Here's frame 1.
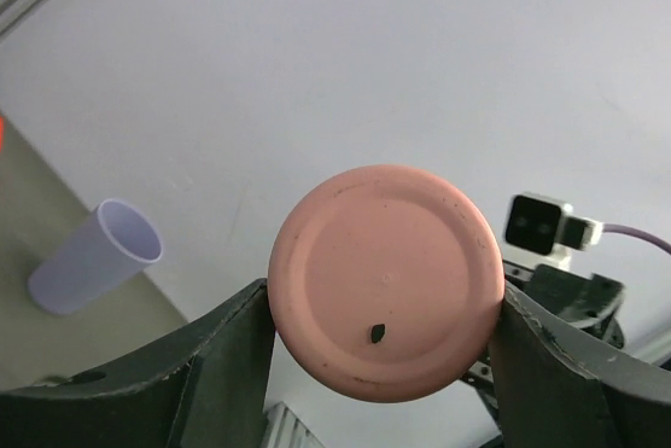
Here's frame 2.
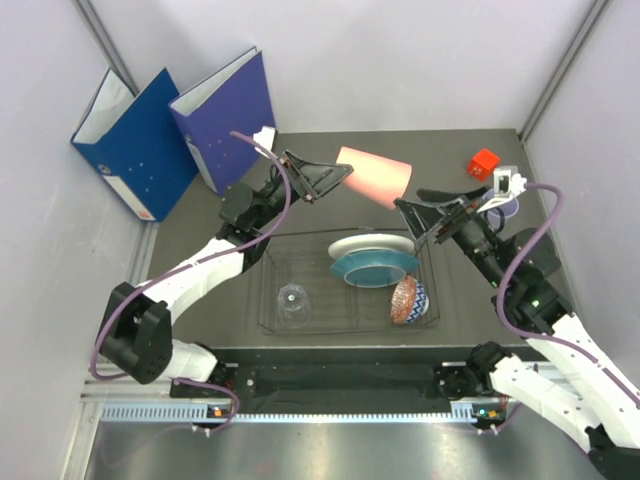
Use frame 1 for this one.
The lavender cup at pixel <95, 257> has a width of 71 mm.
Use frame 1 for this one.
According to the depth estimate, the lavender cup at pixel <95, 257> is 496 mm from the camera.
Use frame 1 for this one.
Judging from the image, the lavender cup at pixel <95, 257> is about 146 mm long.
